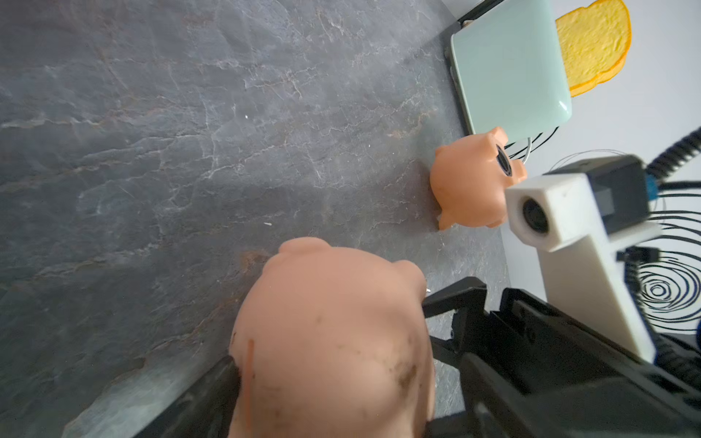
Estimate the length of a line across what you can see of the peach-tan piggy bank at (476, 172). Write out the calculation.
Physical size ≈ 11.1 cm
Edges: (470, 135), (487, 226)
Apparent size = √((487 - 470)² + (226 - 135)²) = 93 px
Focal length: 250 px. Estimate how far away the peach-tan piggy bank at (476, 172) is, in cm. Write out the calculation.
Depth = focal length × physical size / apparent size = 250 × 11.1 / 93 = 29.8 cm
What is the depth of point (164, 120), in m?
0.137
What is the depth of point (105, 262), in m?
0.112
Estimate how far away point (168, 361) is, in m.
0.123
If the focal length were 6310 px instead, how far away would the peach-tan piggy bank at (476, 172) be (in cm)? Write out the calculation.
Depth = focal length × physical size / apparent size = 6310 × 11.1 / 93 = 753.1 cm
